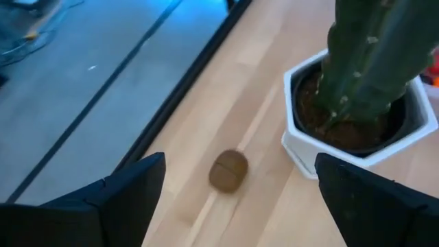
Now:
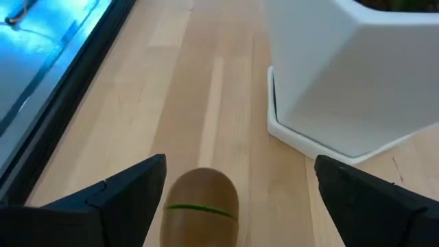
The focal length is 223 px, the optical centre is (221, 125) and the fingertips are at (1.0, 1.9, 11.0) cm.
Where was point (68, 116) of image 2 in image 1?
[177, 103]
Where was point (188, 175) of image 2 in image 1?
[227, 154]
